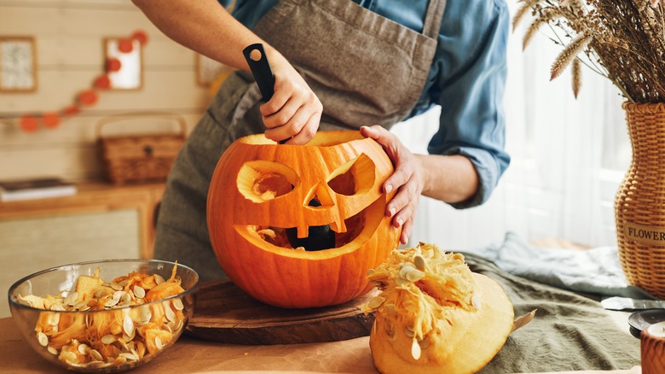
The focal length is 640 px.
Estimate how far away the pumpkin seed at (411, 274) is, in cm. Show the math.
Edges: (399, 270), (422, 278)
Real span ≈ 2.5 cm
Span in pixels = √((422 − 399)² + (278 − 270)²) = 24 px
Distance = focal length × real span / span in pixels = 640 × 2.5 / 24 = 66.7 cm
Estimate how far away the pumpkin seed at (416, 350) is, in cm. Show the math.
Edges: (416, 337), (415, 360)
Real span ≈ 2.3 cm
Span in pixels = √((416 − 415)² + (360 − 337)²) = 23 px
Distance = focal length × real span / span in pixels = 640 × 2.3 / 23 = 64.0 cm
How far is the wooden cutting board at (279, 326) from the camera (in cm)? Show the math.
Edges: (192, 310), (372, 322)
Real span ≈ 23.3 cm
Span in pixels = √((372 − 192)² + (322 − 310)²) = 180 px
Distance = focal length × real span / span in pixels = 640 × 23.3 / 180 = 82.8 cm
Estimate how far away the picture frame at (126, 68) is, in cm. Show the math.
Edges: (119, 38), (119, 90)
Real span ≈ 25.3 cm
Span in pixels = 90 − 38 = 52 px
Distance = focal length × real span / span in pixels = 640 × 25.3 / 52 = 311.4 cm
